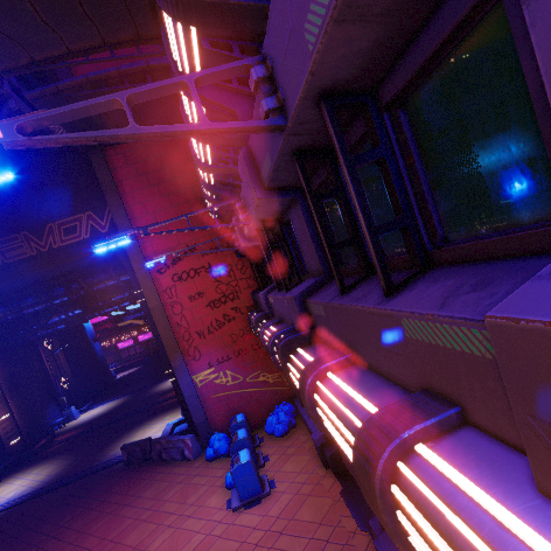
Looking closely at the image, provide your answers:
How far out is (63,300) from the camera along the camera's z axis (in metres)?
20.1

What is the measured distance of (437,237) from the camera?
2.85 m

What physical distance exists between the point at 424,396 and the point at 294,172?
10.6 ft

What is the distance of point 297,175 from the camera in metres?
4.87

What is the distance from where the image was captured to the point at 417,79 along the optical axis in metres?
2.50

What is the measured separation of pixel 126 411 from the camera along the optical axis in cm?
2745

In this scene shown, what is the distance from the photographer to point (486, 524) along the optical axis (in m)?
1.35

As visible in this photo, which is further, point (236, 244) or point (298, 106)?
point (236, 244)

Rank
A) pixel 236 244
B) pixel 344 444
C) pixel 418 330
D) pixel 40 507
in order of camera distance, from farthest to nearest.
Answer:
1. pixel 40 507
2. pixel 236 244
3. pixel 344 444
4. pixel 418 330

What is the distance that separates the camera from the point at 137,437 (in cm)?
2028

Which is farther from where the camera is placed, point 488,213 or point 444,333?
point 488,213

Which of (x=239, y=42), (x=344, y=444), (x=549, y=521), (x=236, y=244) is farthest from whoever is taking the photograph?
(x=236, y=244)

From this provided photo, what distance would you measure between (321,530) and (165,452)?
9.38 meters

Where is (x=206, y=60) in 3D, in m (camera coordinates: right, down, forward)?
(-0.86, -2.70, 4.95)

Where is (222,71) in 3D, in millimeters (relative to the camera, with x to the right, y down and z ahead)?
(-447, -1738, 3357)

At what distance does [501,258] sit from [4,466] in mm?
28367

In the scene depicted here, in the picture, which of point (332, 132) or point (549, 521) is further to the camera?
point (332, 132)

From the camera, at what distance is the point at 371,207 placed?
3941mm

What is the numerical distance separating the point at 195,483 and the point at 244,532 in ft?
13.4

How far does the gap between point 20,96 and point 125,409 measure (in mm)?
21435

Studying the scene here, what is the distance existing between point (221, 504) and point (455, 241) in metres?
11.0

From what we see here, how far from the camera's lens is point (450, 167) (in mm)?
2574

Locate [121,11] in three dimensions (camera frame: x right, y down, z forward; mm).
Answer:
(-3444, -5942, 9037)
